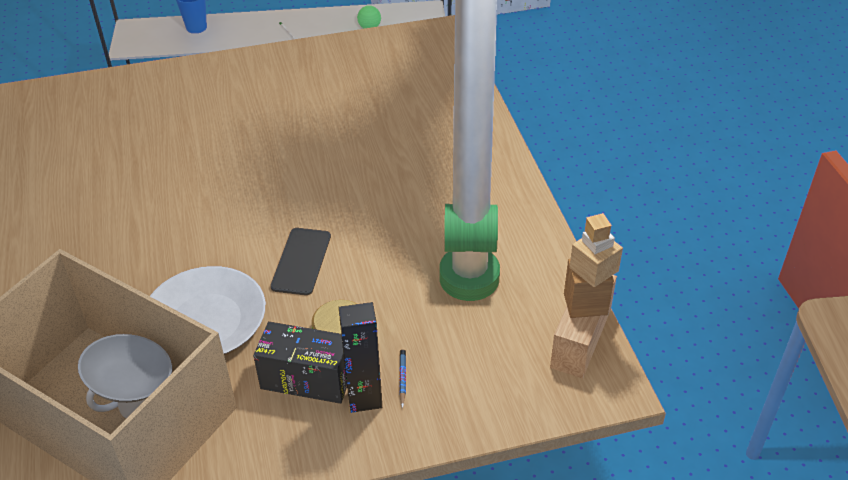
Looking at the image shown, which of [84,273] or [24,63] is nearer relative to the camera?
[84,273]

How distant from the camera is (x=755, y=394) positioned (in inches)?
86.90

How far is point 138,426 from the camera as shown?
1.252m

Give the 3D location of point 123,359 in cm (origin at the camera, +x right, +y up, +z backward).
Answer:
(-41.7, -16.6, -138.4)

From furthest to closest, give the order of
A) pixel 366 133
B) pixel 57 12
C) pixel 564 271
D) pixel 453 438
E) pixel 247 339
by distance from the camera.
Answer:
pixel 57 12 → pixel 366 133 → pixel 564 271 → pixel 247 339 → pixel 453 438

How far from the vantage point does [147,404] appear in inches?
49.25

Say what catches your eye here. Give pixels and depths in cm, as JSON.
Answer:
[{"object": "block", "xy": [586, 295], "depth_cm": 142.9}, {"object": "box", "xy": [361, 356], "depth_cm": 135.5}]

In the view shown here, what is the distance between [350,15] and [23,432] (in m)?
1.635

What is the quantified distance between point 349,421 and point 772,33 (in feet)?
7.706

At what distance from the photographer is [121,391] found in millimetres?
1342

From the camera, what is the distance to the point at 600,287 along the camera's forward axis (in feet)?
4.657

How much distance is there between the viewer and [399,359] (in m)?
1.510

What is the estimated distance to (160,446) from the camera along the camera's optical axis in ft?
4.309

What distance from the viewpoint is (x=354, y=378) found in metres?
1.387

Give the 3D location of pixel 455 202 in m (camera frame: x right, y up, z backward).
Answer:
(0.047, 0.056, -1.504)

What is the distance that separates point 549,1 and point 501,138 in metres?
1.582

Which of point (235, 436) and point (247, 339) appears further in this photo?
point (247, 339)

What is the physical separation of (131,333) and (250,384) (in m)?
0.191
